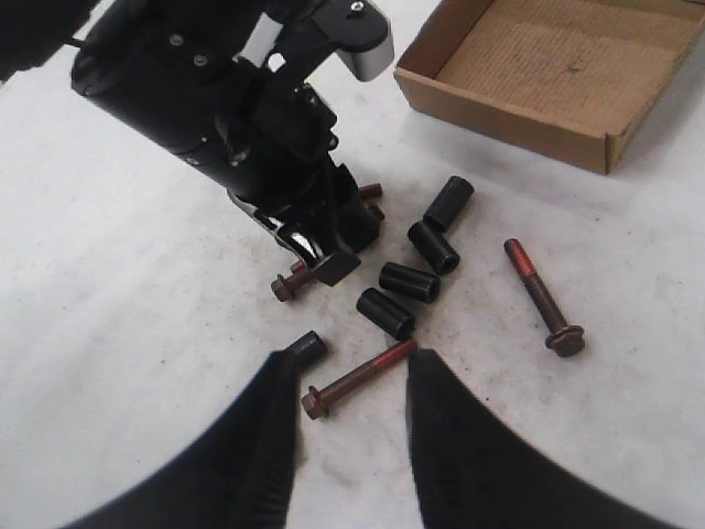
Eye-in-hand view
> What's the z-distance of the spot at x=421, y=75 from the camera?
Approximately 16 in.
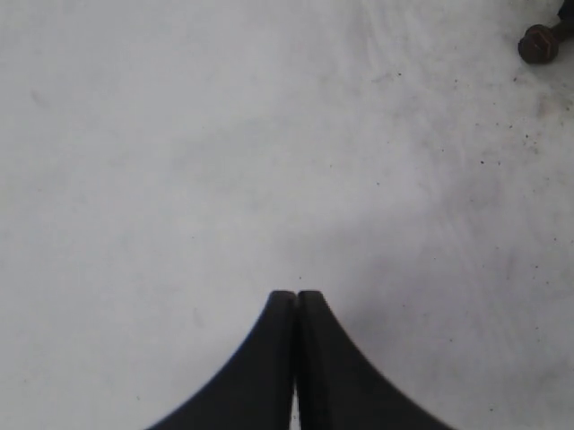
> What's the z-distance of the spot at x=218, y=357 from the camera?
Approximately 9 in.
